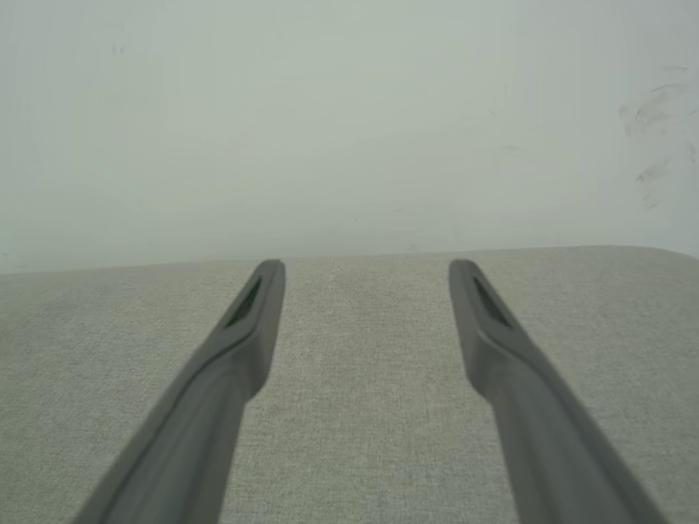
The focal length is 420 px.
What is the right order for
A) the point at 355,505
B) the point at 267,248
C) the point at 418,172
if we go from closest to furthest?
the point at 355,505 → the point at 418,172 → the point at 267,248

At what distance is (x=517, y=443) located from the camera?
0.068 m

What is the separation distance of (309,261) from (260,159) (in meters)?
0.224

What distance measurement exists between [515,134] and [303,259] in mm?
346

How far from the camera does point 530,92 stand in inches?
21.29

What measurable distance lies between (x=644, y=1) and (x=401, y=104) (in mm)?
322

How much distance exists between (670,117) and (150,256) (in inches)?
33.09

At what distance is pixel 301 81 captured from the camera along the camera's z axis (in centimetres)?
56.9

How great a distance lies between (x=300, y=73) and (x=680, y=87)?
51.0 centimetres

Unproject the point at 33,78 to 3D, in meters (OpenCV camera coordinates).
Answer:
(-0.474, -0.275, 0.608)

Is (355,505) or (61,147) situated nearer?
(355,505)

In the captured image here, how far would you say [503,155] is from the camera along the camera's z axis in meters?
0.586

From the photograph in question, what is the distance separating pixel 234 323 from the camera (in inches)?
3.47

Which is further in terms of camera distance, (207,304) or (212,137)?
(212,137)

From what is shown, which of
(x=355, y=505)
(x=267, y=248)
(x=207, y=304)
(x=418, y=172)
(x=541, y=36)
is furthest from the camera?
(x=267, y=248)

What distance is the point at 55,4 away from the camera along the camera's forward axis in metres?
0.554

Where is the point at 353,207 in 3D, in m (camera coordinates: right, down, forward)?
(0.006, -0.087, 0.652)

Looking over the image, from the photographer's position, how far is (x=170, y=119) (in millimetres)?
616

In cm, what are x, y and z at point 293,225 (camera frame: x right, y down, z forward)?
(-9.2, -6.1, 68.0)

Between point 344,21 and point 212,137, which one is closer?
point 344,21

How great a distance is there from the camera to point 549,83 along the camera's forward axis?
1.745 ft

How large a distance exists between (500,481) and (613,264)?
0.977 ft

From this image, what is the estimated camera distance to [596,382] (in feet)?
0.935
